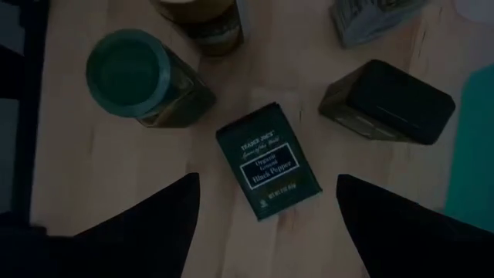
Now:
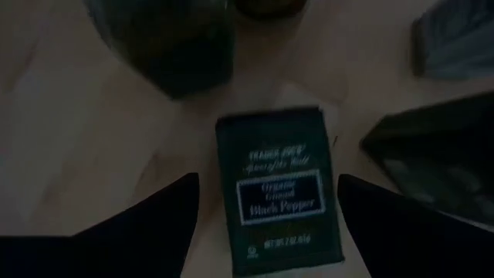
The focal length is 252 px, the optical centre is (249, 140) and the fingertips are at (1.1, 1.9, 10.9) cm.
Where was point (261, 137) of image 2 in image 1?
[245, 135]
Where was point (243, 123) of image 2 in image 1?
[231, 131]
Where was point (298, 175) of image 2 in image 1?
[275, 150]
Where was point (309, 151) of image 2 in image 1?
[277, 133]
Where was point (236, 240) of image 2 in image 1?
[252, 199]
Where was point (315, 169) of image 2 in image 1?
[285, 143]
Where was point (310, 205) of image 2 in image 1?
[289, 165]
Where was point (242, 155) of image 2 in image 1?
[238, 149]
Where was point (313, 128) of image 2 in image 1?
[276, 117]
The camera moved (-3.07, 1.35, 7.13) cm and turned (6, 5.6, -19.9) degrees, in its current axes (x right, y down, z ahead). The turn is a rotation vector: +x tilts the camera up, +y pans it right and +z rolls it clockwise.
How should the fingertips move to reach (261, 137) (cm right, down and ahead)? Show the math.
Match in image 1: (245, 135)
Lens distortion: small
Without the rotation = (245, 135) rotated by (-6, -5.6, 19.9) degrees = (218, 156)
Disparity in x = 218 - 261 = -43 px
Pixels from centre = 218 - 249 = -31 px
Depth = (focal length * move right - pixels from centre * move ahead) / disparity = (252 * (-3.07) - (-31) * 7.13) / (-43) = (-773.64 - (-221.03)) / (-43) = -552.61 / (-43) = 12.9 cm
Right of the camera = (x - centre x) * depth / focal length = (261 - 249) * 12.9 / 252 = 0.6 cm
Down from the camera = (y - centre y) * depth / focal length = (137 - 140) * 12.9 / 252 = -0.2 cm
Offset = (right, down, depth) - fingertips = (0.6, -0.2, 12.9) - (1.1, 1.9, 10.9) = (-0.5, -2.1, 2.0) cm
If I closed now, would that point be between the fingertips? no
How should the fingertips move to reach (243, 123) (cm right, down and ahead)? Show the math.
Match in image 1: (231, 131)
Lens distortion: small
Without the rotation = (231, 131) rotated by (-6, -5.6, 19.9) degrees = (206, 147)
Disparity in x = 206 - 243 = -37 px
Pixels from centre = 206 - 249 = -43 px
Depth = (focal length * move right - pixels from centre * move ahead) / disparity = (252 * (-3.07) - (-43) * 7.13) / (-37) = (-773.64 - (-306.59)) / (-37) = -467.05 / (-37) = 12.6 cm
Right of the camera = (x - centre x) * depth / focal length = (243 - 249) * 12.6 / 252 = -0.3 cm
Down from the camera = (y - centre y) * depth / focal length = (123 - 140) * 12.6 / 252 = -0.8 cm
Offset = (right, down, depth) - fingertips = (-0.3, -0.8, 12.6) - (1.1, 1.9, 10.9) = (-1.4, -2.7, 1.7) cm
If I closed now, would that point be between the fingertips? no
